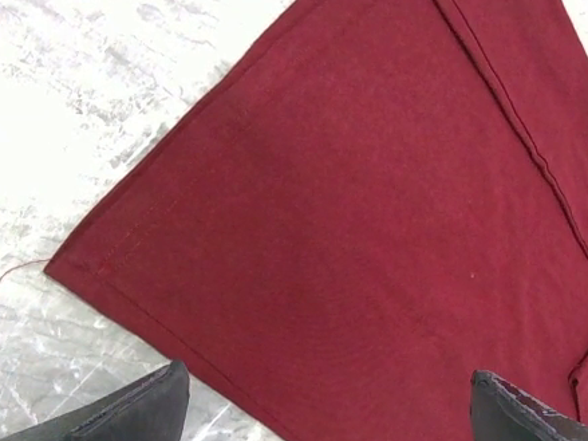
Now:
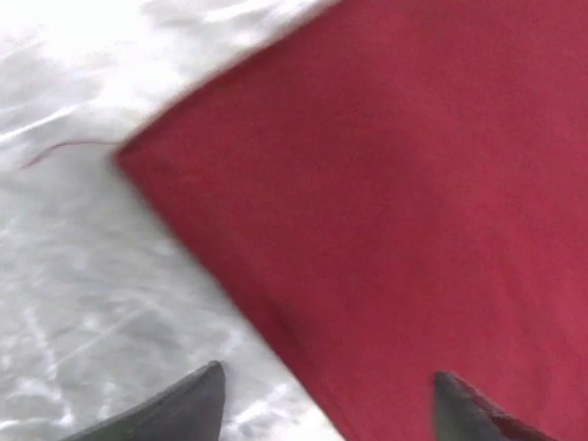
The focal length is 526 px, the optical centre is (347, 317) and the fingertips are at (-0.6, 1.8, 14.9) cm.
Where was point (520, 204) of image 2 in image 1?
[373, 227]
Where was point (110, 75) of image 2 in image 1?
[34, 219]
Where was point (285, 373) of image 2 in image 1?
[221, 399]
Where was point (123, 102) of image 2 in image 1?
[47, 233]
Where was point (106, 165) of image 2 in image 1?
[42, 276]
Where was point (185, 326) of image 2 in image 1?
[129, 377]
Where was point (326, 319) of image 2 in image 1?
[240, 350]
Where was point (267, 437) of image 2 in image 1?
out of view
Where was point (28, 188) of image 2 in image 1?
out of view
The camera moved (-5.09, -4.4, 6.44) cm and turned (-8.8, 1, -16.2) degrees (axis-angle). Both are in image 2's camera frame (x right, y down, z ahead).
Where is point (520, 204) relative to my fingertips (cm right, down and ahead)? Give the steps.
In image 1: (373, 227)
Lens distortion: small
Corrected for the turn = (373, 227) rotated by (8.8, -1, 16.2) degrees = (401, 152)
Parallax in x = 401 − 520 = -119 px
Pixels from centre = 401 − 347 = 54 px
Depth = (focal length × move right − pixels from centre × move ahead) ÷ parallax = (526 × (-5.09) − 54 × 6.44) ÷ (-119) = (-2677.34 − 347.76) ÷ (-119) = -3025.1 ÷ (-119) = 25.4 cm
Right of the camera = (x − centre x) × depth ÷ focal length = (520 − 347) × 25.4 ÷ 526 = 8.4 cm
Down from the camera = (y − centre y) × depth ÷ focal length = (204 − 317) × 25.4 ÷ 526 = -5.5 cm
From the fingertips = (right, down, depth) − fingertips = (8.4, -5.5, 25.4) − (-0.6, 1.8, 14.9) = (9.0, -7.3, 10.5) cm
Between the fingers? no
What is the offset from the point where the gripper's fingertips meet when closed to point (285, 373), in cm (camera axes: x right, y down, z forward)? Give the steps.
In image 1: (221, 399)
Lens distortion: small
Corrected for the turn = (221, 399) rotated by (8.8, -1, 16.2) degrees = (206, 279)
Parallax in y = 279 − 373 = -94 px
Pixels from centre = 279 − 317 = -38 px
Depth = (focal length × move down − pixels from centre × move ahead) ÷ parallax = (526 × (-4.4) − (-38) × 6.44) ÷ (-94) = (-2314.4 − (-244.72)) ÷ (-94) = -2069.68 ÷ (-94) = 22.0 cm
Right of the camera = (x − centre x) × depth ÷ focal length = (285 − 347) × 22.0 ÷ 526 = -2.6 cm
Down from the camera = (y − centre y) × depth ÷ focal length = (373 − 317) × 22.0 ÷ 526 = 2.3 cm
From the fingertips = (right, down, depth) − fingertips = (-2.6, 2.3, 22.0) − (-0.6, 1.8, 14.9) = (-2.0, 0.5, 7.1) cm
Between the fingers? no
